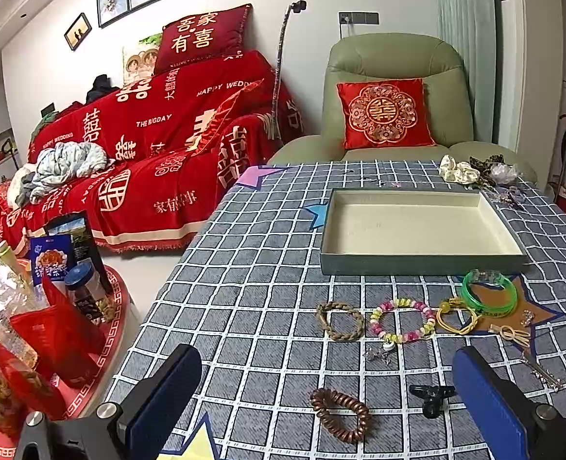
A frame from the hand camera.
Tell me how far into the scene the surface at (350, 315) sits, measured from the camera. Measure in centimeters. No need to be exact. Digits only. 33
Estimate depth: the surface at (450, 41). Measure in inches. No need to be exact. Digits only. 53
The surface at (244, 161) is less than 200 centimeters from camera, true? yes
